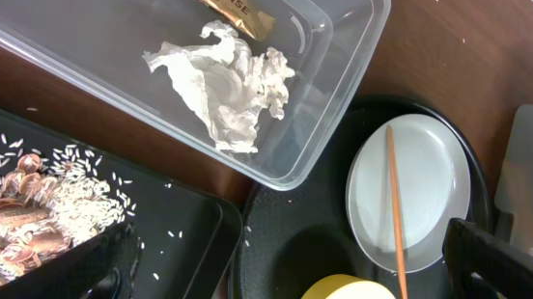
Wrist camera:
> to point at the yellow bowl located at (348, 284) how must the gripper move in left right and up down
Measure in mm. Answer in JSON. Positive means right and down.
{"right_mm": 53, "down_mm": 198}
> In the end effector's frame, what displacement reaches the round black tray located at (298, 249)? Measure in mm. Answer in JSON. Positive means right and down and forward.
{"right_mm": 5, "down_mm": 190, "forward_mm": 169}
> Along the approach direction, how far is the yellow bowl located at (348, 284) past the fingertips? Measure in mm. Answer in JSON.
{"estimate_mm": 134}
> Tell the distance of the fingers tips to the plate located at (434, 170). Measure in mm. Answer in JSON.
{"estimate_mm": 361}
